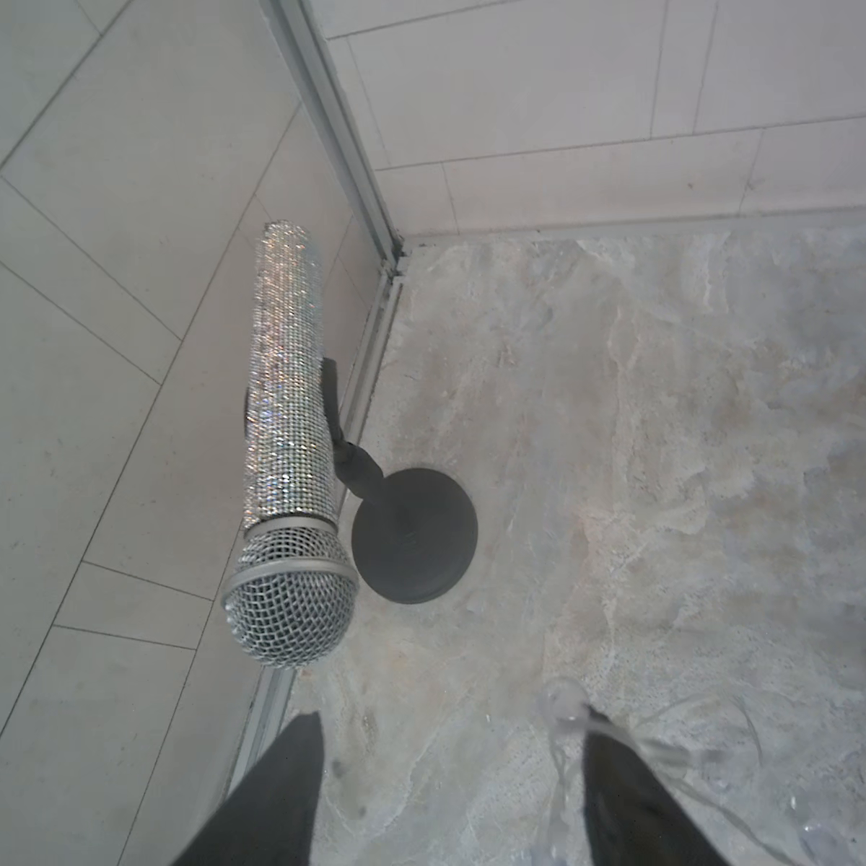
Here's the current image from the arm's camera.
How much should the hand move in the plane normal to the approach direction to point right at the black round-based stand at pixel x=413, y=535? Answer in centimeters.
To center the black round-based stand at pixel x=413, y=535 on the tool axis, the gripper moves 3.5 cm to the left and 16.4 cm down.

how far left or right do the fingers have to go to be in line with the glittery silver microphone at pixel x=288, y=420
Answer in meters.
Roughly 0.077 m to the left for the glittery silver microphone at pixel x=288, y=420.

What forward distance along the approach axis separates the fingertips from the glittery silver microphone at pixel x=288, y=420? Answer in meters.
Approximately 0.146 m.

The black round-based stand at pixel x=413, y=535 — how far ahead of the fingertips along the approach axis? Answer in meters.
The black round-based stand at pixel x=413, y=535 is 0.288 m ahead.

